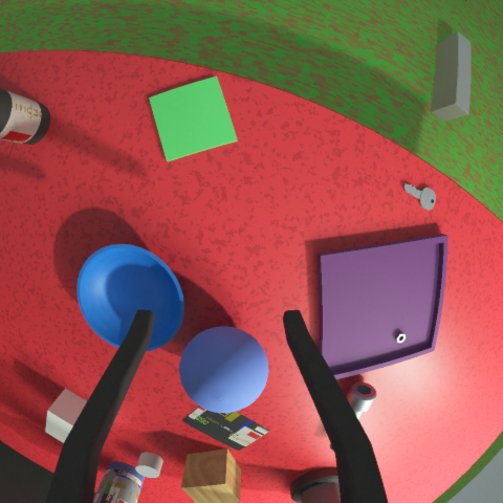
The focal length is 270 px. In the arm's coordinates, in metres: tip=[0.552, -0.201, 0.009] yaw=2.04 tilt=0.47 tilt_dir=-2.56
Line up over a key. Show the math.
Key: pixel (421, 196)
Spot straight below the gripper: (224, 273)
Gap right in the picture: about 0.181 m
Gap up in the picture: about 0.073 m
Picture right, in the arm's axes = (cos(yaw), sin(yaw)) = (cos(2.04), sin(2.04)) = (-0.452, 0.892)
Picture up, in the arm's axes = (-sin(yaw), cos(yaw)) = (-0.892, -0.452)
Move = gap right * picture right + gap up * picture up = 0.181 * (-0.452, 0.892) + 0.073 * (-0.892, -0.452) = (-0.147, 0.128) m
New position = tip + move = (0.552, -0.201) + (-0.147, 0.128) = (0.405, -0.073) m
Length of the move = sqrt((-0.147)^2 + 0.128^2) = 0.195 m
Lined up before moving (within 0.02 m)? 0.195 >= 0.02, so no
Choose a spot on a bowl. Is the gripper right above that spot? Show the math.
Bowl: pixel (127, 291)
Spot straight below the gripper: (224, 273)
Gap right in the picture: about -0.085 m
Gap up in the picture: about -0.017 m
Picture right, in the arm's axes = (cos(yaw), sin(yaw)) = (cos(2.04), sin(2.04)) = (-0.452, 0.892)
Picture up, in the arm's axes = (-sin(yaw), cos(yaw)) = (-0.892, -0.452)
Move = gap right * picture right + gap up * picture up = -0.085 * (-0.452, 0.892) + (-0.017) * (-0.892, -0.452) = (0.054, -0.068) m
New position = tip + move = (0.552, -0.201) + (0.054, -0.068) = (0.606, -0.269) m
Length of the move = sqrt(0.054^2 + (-0.068)^2) = 0.087 m
Lined up (within 0.02 m)? 0.087 >= 0.02, so no
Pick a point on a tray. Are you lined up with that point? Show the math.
Tray: pixel (380, 303)
Spot straight below the gripper: (224, 273)
Gap right in the picture: about 0.147 m
Gap up in the picture: about -0.028 m
Picture right, in the arm's axes = (cos(yaw), sin(yaw)) = (cos(2.04), sin(2.04)) = (-0.452, 0.892)
Picture up, in the arm's axes = (-sin(yaw), cos(yaw)) = (-0.892, -0.452)
Move = gap right * picture right + gap up * picture up = 0.147 * (-0.452, 0.892) + (-0.028) * (-0.892, -0.452) = (-0.041, 0.144) m
New position = tip + move = (0.552, -0.201) + (-0.041, 0.144) = (0.511, -0.057) m
Length of the move = sqrt((-0.041)^2 + 0.144^2) = 0.150 m
Lined up (within 0.02 m)? 0.150 >= 0.02, so no
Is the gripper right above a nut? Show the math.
Nut: pixel (398, 335)
Spot straight below the gripper: (224, 273)
Gap right in the picture: about 0.176 m
Gap up in the picture: about -0.062 m
Picture right, in the arm's axes = (cos(yaw), sin(yaw)) = (cos(2.04), sin(2.04)) = (-0.452, 0.892)
Picture up, in the arm's axes = (-sin(yaw), cos(yaw)) = (-0.892, -0.452)
Move = gap right * picture right + gap up * picture up = 0.176 * (-0.452, 0.892) + (-0.062) * (-0.892, -0.452) = (-0.024, 0.185) m
New position = tip + move = (0.552, -0.201) + (-0.024, 0.185) = (0.528, -0.016) m
Length of the move = sqrt((-0.024)^2 + 0.185^2) = 0.187 m
Lined up (within 0.02 m)? 0.187 >= 0.02, so no
